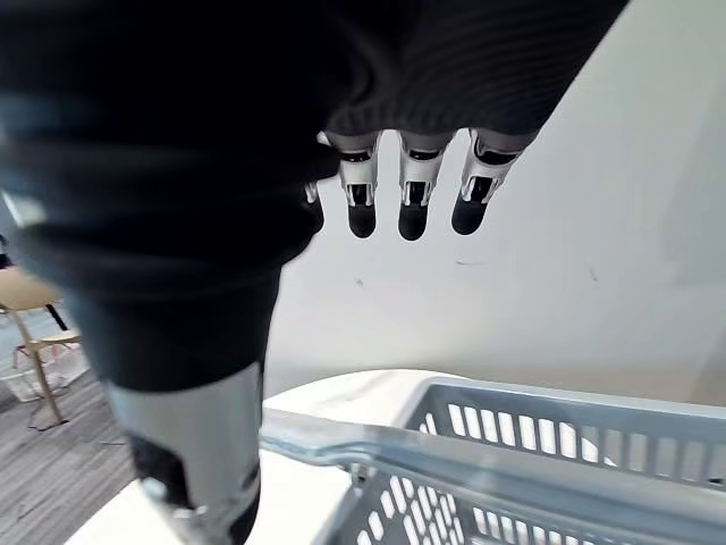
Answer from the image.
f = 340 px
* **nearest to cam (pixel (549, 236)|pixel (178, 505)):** pixel (178, 505)
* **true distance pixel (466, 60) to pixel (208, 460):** 97 mm
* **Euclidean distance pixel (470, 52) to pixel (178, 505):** 114 mm
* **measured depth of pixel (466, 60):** 63 mm
